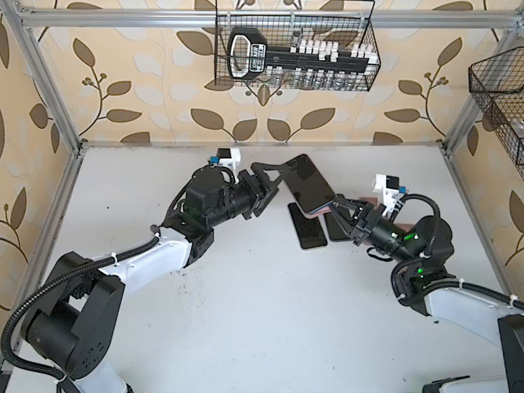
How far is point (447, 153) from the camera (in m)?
1.246
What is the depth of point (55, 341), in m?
0.465
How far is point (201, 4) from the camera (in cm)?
91.7
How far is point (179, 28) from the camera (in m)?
0.976
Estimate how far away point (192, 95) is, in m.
1.123
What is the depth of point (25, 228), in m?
0.979
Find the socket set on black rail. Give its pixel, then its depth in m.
(307, 60), 0.838 m
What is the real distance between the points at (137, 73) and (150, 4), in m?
0.198
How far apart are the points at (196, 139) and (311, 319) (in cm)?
65.0
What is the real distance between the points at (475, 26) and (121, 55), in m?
0.894
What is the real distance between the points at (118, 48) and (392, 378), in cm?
100.0
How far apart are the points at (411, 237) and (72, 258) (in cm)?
51.9
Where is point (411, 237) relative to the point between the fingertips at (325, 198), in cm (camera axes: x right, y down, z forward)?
11.3, 6.0, -13.2
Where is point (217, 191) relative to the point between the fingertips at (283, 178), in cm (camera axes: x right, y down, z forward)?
-12.7, 2.3, -14.5
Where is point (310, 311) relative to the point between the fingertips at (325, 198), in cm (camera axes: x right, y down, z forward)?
-0.9, 26.2, 11.6
